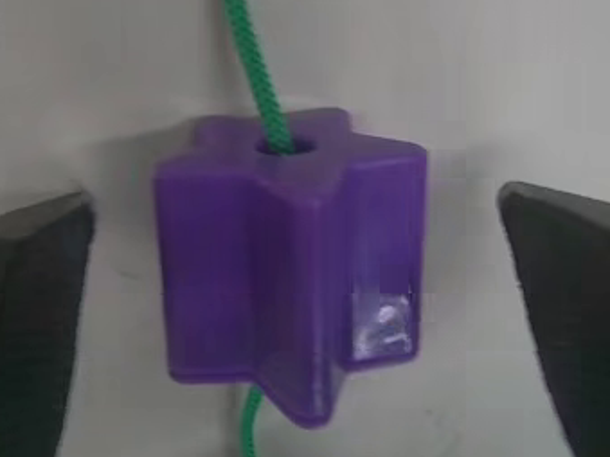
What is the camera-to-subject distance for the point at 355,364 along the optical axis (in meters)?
0.100

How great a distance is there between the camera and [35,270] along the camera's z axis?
0.081 meters

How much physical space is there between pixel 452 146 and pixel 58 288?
6.3 centimetres

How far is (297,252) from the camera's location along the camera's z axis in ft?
0.267

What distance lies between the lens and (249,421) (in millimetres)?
122

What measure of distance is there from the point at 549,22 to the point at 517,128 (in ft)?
0.055

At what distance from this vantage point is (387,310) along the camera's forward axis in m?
0.099

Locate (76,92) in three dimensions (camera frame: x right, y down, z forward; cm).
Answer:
(-3.2, -1.9, 9.5)

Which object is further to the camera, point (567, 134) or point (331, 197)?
point (567, 134)

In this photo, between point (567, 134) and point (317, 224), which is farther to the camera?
point (567, 134)

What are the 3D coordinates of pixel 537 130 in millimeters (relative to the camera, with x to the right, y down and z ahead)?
(37, -16, 115)

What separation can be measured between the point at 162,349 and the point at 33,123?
4.1 cm

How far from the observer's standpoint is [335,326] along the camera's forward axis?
0.296 ft

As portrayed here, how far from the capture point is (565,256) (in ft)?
0.301

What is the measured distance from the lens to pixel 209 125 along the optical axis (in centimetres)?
9.8

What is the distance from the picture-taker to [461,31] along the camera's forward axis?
0.105 m

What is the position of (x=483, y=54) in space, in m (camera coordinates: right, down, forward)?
(0.027, -0.026, 0.108)

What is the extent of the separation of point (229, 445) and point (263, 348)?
0.038m
